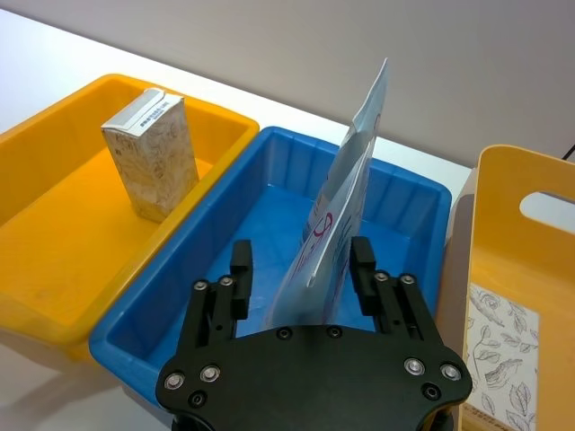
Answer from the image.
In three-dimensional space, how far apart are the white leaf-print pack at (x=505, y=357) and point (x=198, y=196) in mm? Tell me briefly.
roughly 246 millimeters
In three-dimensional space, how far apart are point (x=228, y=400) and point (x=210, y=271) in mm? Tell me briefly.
roughly 205 millimeters
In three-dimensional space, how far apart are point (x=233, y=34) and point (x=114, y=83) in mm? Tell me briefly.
roughly 173 millimeters
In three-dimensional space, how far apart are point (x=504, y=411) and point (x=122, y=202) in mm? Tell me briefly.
roughly 343 millimeters
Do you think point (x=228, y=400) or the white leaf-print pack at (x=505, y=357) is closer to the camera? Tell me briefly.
Point (x=228, y=400) is the nearer one.
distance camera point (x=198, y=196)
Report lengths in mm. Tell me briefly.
Looks like 259 millimeters.
